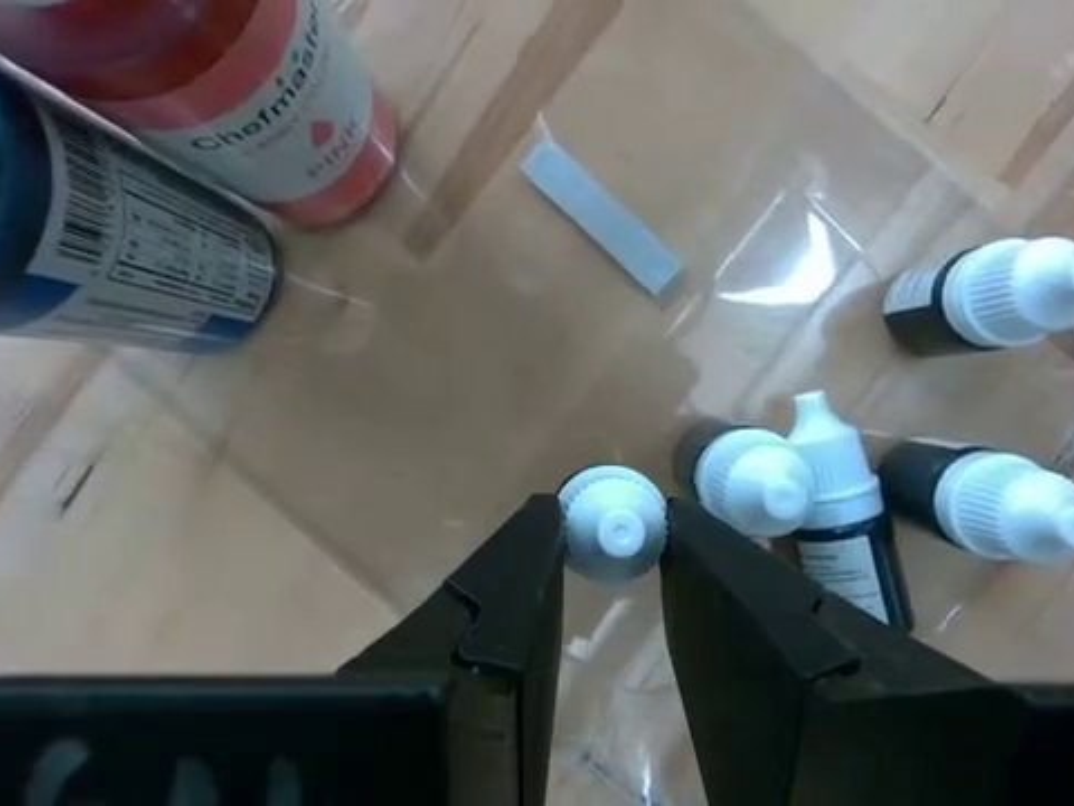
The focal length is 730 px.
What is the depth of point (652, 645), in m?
0.159
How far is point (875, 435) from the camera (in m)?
0.157
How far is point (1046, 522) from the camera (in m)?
0.106
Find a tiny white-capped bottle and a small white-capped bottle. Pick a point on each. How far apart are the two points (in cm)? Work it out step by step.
Tiny white-capped bottle: at (1016, 289), depth ≈ 11.1 cm
Small white-capped bottle: at (614, 504), depth ≈ 10.1 cm
Gap in the image plane ≈ 7.0 cm
Depth gap = 11.1 - 10.1 = 1.0 cm
Distance = √(gap in the image plane² + depth gap²) = √(7.0² + 1.0²) = 7.1 cm
